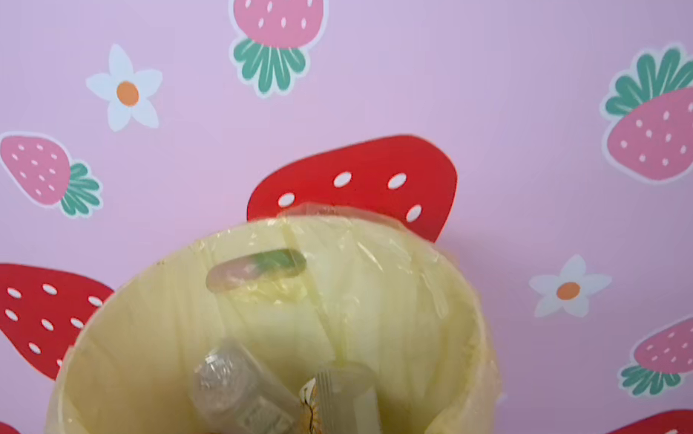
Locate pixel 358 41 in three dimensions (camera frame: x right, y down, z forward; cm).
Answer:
(0.4, -11.5, 39.0)

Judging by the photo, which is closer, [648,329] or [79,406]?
[79,406]

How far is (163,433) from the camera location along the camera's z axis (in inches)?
15.21

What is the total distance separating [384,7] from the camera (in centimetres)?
38.2

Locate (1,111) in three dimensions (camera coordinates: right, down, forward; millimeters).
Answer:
(-295, -87, 394)

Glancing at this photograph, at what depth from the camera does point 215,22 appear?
0.38 metres

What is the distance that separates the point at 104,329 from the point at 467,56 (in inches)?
12.54

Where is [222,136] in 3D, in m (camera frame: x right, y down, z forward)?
(-0.105, -0.062, 0.415)

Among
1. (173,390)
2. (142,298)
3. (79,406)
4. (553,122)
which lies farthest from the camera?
(553,122)

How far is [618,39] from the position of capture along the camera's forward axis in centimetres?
40.1

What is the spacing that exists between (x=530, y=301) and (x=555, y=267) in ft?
0.12

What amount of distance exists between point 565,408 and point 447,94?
0.35m

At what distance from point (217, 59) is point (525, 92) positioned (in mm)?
227

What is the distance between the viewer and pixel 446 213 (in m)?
0.46

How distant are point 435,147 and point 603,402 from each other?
1.066 ft

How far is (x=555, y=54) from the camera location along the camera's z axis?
0.40 meters

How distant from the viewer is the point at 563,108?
0.42 meters

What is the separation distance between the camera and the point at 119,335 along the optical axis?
1.127 ft

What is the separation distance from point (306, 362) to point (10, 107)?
33.9cm

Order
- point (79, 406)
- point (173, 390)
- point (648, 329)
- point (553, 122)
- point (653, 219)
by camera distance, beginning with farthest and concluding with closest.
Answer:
point (648, 329), point (653, 219), point (553, 122), point (173, 390), point (79, 406)

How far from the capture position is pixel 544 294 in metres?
0.50

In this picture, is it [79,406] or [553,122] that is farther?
[553,122]

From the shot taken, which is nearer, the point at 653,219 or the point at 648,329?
the point at 653,219
